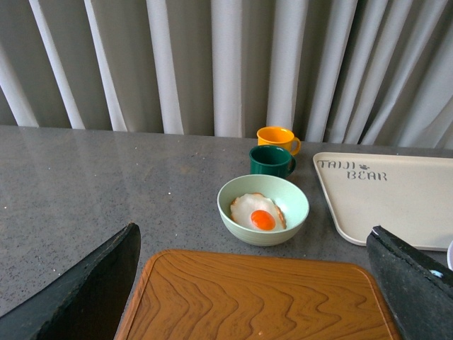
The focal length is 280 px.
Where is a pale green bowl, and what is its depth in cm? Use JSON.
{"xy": [290, 198], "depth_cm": 43.6}
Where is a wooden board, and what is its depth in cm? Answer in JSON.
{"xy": [192, 294], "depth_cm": 32.4}
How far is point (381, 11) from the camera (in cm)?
50.5
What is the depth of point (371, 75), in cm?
58.0
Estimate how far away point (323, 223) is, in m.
0.44
